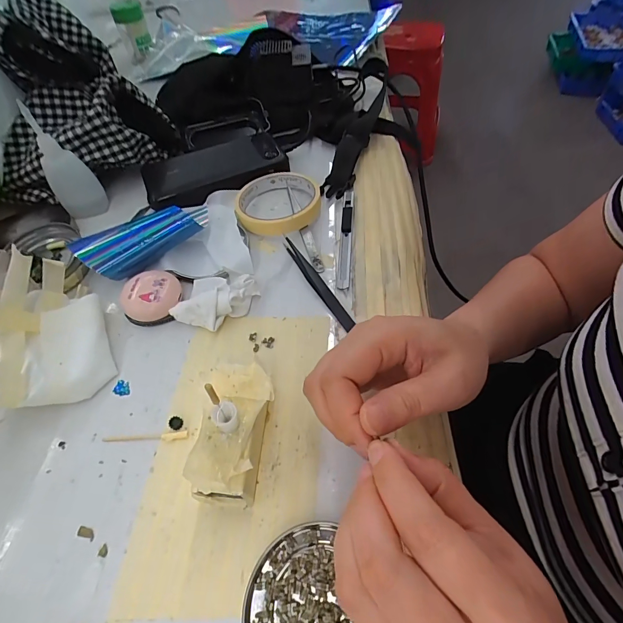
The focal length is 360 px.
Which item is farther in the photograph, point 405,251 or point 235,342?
point 405,251

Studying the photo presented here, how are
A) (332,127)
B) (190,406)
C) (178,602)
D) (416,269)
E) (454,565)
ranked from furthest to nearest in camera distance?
(332,127) → (416,269) → (190,406) → (178,602) → (454,565)

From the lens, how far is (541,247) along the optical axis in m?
0.360

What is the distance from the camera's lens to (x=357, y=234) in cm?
34.9

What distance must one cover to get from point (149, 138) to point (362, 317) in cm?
32.2

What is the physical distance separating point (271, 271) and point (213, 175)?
0.138 m

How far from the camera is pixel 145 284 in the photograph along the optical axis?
11.80 inches

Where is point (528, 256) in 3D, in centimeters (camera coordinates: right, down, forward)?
(22.6, -5.7, 37.3)

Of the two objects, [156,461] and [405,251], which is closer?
[156,461]

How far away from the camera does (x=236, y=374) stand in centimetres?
23.7

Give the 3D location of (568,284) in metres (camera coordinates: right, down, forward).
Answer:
(0.234, -0.024, 0.325)

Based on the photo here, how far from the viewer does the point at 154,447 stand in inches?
9.59

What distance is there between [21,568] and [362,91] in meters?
0.607

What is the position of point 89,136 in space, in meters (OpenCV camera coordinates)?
(-0.226, -0.179, 0.365)

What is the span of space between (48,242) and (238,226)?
0.601 feet

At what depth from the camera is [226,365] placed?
0.795 feet

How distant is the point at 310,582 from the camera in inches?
7.61

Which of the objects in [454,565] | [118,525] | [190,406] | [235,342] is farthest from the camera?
[235,342]

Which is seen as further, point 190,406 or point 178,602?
point 190,406

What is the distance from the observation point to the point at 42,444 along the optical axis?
0.815 ft

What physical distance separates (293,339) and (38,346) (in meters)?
0.189

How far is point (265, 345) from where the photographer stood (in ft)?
0.941

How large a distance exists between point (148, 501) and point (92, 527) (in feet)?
0.111
